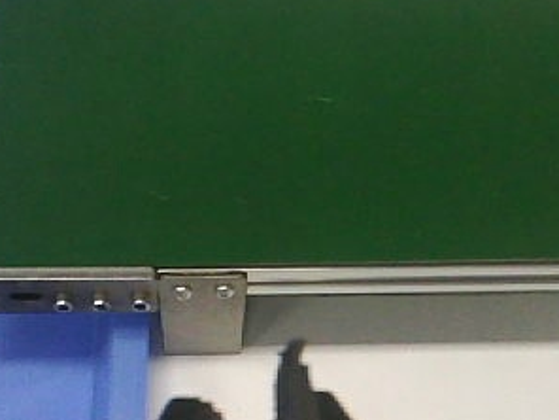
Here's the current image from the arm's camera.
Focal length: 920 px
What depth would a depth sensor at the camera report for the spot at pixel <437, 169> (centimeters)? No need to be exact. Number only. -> 37
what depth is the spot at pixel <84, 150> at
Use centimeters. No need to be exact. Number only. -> 37
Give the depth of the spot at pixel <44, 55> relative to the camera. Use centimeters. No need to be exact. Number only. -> 39
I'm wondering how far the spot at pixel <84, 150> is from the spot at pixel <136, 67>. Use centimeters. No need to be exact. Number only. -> 5
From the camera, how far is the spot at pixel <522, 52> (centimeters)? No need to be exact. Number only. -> 41
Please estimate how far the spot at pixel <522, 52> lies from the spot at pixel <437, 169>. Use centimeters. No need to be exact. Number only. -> 8
